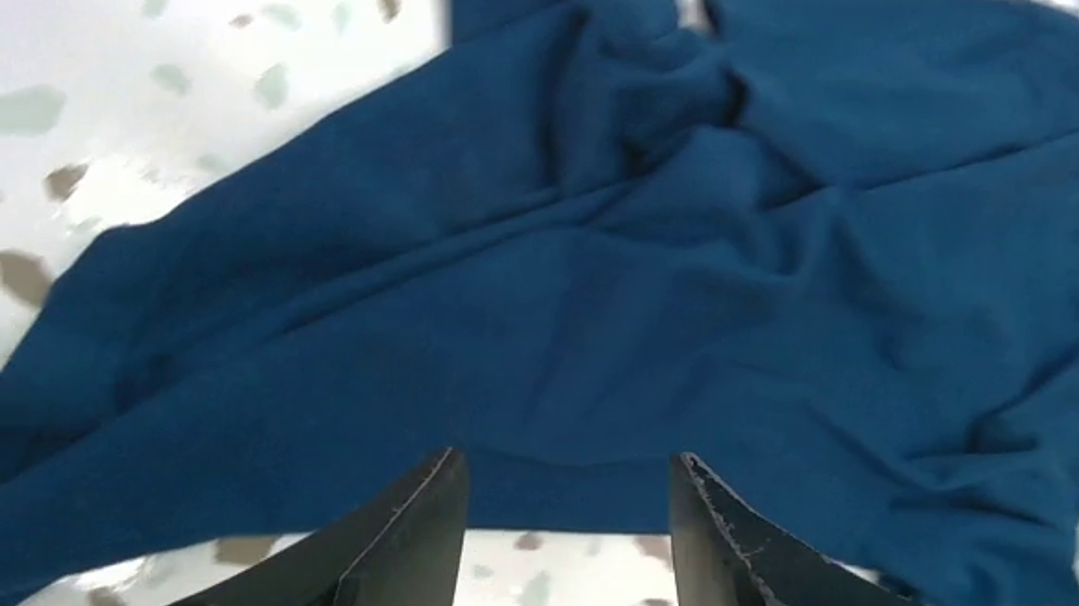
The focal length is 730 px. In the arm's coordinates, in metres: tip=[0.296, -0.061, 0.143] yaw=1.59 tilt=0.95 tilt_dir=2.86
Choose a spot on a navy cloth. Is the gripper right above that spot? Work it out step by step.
Navy cloth: pixel (798, 241)
Spot straight below the gripper: (444, 431)
Offset right in the picture ≈ 0.137 m
Offset up in the picture ≈ 0.075 m
Picture right, in the arm's axes = (cos(yaw), sin(yaw)) = (cos(1.59), sin(1.59)) = (-0.019, 1.000)
Picture up, in the arm's axes = (-sin(yaw), cos(yaw)) = (-1.000, -0.019)
Move = offset right * picture right + offset up * picture up = 0.137 * (-0.019, 1.000) + 0.075 * (-1.000, -0.019) = (-0.078, 0.136) m
Goal = tip + move = (0.296, -0.061) + (-0.078, 0.136) = (0.218, 0.075) m
Length of the move = sqrt((-0.078)^2 + 0.136^2) = 0.157 m
Lined up (within 0.02 m)? 0.157 >= 0.02, so no
